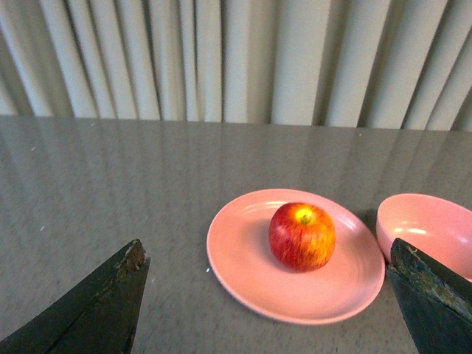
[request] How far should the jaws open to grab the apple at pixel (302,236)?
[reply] approximately 66 millimeters
